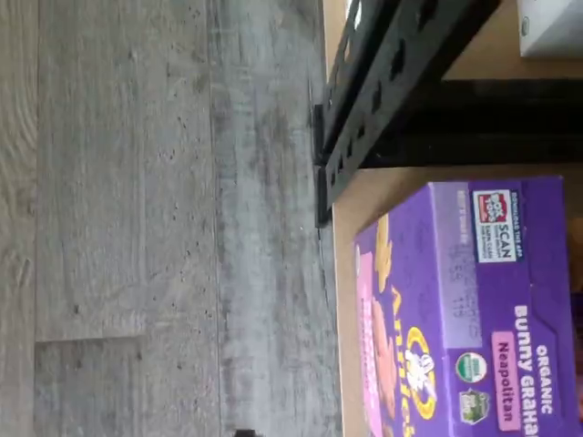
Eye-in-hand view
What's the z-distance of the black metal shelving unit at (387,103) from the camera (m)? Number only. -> 0.214
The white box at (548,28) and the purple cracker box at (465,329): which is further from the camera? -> white box
